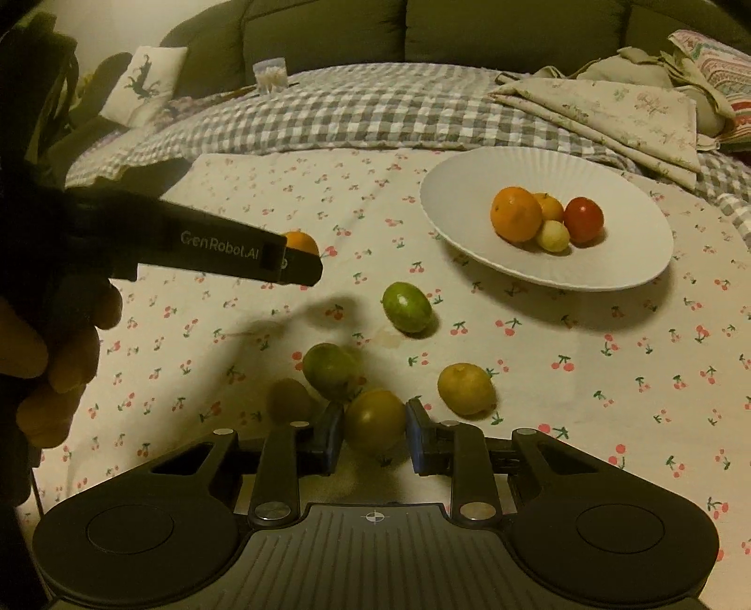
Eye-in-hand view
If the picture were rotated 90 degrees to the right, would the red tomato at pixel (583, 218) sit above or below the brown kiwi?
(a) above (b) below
(b)

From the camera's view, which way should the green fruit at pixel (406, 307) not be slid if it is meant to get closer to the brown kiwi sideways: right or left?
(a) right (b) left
(a)

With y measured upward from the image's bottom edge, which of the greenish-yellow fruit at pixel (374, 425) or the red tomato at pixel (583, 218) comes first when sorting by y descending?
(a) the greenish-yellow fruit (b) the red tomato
(b)

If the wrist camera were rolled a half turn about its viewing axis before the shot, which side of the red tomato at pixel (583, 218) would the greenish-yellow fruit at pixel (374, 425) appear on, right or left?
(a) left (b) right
(b)

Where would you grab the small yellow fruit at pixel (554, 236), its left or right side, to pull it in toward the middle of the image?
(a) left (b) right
(a)

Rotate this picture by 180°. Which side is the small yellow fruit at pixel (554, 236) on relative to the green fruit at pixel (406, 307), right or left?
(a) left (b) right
(a)

